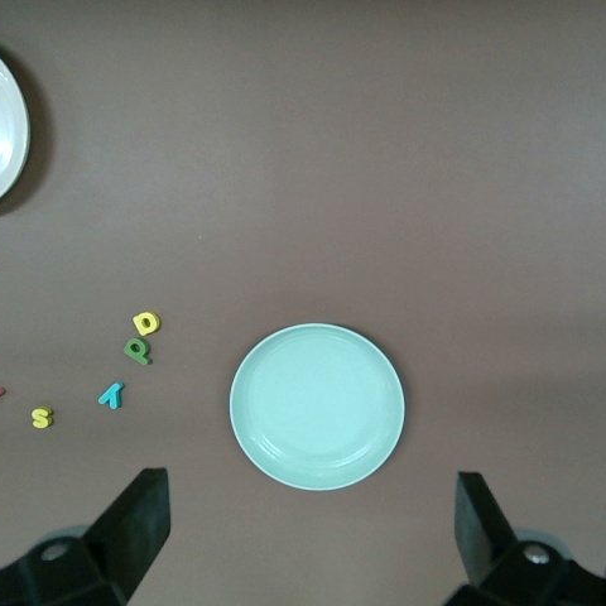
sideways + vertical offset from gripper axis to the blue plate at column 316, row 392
2.4 centimeters to the left; 8.8 centimeters down.

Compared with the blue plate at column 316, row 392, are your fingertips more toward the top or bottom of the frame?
Bottom.

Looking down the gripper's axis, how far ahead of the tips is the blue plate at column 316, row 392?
39.9 centimeters.

